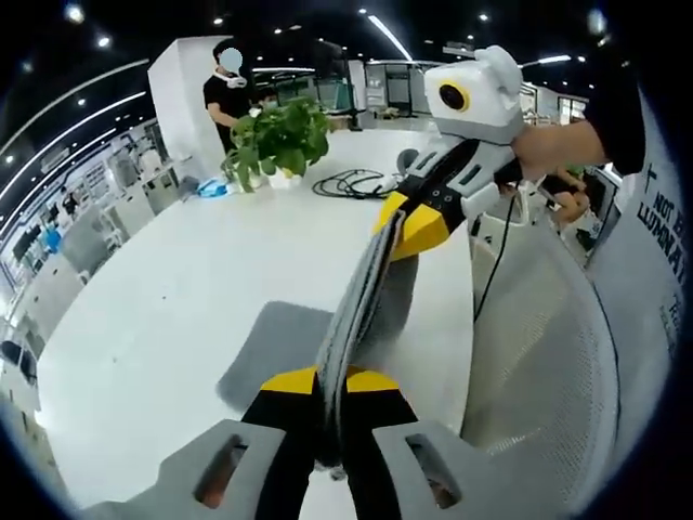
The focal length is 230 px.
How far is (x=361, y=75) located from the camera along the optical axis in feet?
15.00

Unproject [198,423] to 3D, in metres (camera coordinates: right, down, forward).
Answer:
(-0.196, 0.222, 0.218)

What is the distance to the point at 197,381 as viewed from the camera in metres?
0.27

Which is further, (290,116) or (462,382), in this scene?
(290,116)

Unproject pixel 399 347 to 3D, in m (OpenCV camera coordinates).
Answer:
(0.084, 0.115, 0.296)

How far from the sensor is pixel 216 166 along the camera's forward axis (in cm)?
262.7

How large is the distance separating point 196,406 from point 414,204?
1.221ft

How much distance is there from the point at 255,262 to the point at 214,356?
220 mm

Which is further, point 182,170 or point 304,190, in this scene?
point 182,170

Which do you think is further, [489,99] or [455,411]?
[455,411]

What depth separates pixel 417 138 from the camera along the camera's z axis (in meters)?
1.22

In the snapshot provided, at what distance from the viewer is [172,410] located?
0.744 feet

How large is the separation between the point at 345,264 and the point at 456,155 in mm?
296

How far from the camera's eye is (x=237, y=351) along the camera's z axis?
30.9 cm

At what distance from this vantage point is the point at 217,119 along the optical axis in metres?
1.17

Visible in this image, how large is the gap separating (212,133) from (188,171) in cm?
68.8

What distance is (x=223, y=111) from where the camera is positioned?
1.18 metres

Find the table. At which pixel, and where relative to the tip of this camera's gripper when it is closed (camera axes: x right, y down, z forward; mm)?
[164,325], offset (-348, 73, 227)
